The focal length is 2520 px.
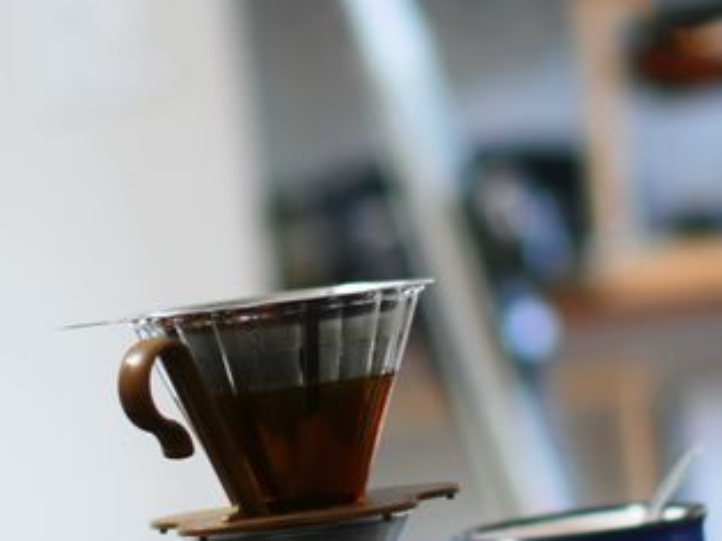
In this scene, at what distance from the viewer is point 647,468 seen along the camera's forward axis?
341 cm

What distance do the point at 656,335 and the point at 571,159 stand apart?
1.10 ft

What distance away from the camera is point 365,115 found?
337 cm

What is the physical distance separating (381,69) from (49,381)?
57 cm

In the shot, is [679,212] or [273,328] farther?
[679,212]

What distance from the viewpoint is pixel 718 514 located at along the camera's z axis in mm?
3616

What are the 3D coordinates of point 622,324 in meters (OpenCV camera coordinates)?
(0.36, 0.07, 3.48)

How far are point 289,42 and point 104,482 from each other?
0.69 meters

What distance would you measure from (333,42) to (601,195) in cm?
41

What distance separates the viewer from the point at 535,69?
3.46 metres

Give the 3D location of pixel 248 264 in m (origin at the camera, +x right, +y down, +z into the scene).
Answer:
(-0.14, -0.01, 3.06)

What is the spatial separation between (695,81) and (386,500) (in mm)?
2647

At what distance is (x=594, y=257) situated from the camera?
330cm

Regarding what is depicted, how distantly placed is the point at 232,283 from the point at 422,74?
0.37m

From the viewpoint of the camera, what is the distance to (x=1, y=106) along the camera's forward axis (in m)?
3.00

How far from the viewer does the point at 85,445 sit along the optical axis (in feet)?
9.91

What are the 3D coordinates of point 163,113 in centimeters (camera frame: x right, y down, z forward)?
(-24, -19, 304)

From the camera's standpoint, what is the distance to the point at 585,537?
37.2 inches

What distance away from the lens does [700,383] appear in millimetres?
3579
